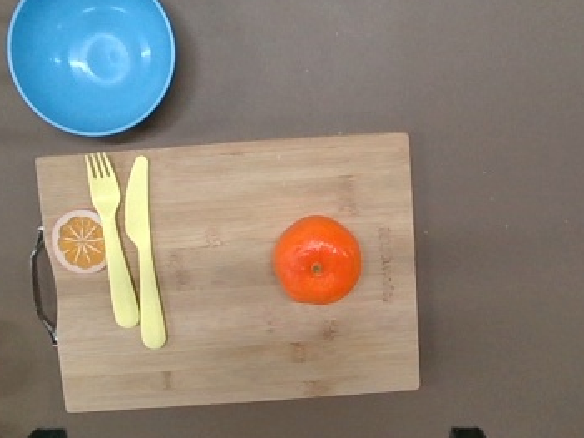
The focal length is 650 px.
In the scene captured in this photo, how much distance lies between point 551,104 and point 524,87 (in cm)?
2.9

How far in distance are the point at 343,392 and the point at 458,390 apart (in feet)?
0.362

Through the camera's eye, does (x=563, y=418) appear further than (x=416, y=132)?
Yes

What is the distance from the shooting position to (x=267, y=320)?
588mm

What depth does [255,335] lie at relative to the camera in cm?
59.0

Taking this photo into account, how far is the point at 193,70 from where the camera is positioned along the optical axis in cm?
56.5

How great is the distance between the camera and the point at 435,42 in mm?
561

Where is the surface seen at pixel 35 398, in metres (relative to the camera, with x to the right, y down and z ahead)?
(-0.241, 0.169, 0.613)

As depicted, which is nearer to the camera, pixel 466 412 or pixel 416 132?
pixel 416 132

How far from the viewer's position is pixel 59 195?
0.570 m

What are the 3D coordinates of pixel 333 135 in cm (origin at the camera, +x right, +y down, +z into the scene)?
(3.7, -7.4, 57.4)

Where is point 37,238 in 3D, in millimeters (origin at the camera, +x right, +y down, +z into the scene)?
(-231, 18, 588)

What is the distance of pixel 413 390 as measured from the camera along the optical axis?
2.004 feet

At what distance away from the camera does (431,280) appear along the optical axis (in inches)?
23.42

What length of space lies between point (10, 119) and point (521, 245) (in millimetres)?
475

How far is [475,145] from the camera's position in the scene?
1.887ft

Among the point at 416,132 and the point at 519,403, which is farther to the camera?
the point at 519,403

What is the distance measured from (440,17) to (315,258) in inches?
9.42

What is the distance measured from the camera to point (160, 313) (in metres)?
0.584

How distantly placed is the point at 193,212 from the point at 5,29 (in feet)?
0.752

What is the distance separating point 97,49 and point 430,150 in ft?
0.999
